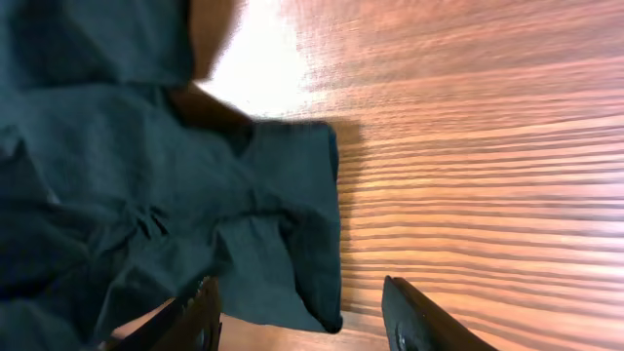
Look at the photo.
Query: What side-to-side motion aligns the claw with the garment at <150, 204>?
Result: 5.3 inches to the left
Query: how far is the garment at <150, 204> in front of gripper along the direction its pointing
Result: ~6.3 inches
